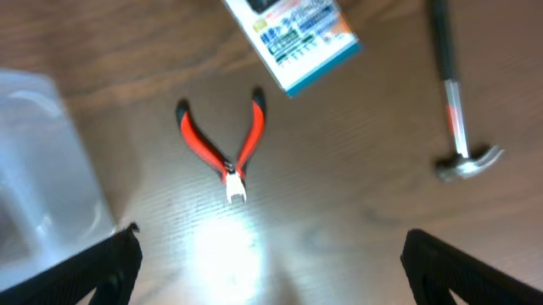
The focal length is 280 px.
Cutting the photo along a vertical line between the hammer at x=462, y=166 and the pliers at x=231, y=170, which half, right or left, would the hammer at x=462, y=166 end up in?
right

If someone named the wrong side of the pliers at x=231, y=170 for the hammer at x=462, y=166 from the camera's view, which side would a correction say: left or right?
right

